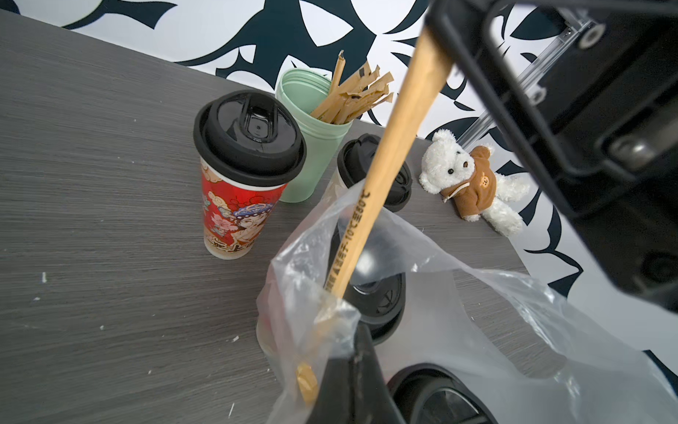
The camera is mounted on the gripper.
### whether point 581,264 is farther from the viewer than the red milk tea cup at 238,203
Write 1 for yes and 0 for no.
1

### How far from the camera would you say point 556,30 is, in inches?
Roughly 23.6in from the viewpoint.

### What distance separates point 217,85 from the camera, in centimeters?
It's about 47.1cm away.

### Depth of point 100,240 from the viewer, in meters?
0.267m.

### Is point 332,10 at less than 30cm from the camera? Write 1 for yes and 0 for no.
0

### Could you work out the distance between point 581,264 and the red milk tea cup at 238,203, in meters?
0.789m

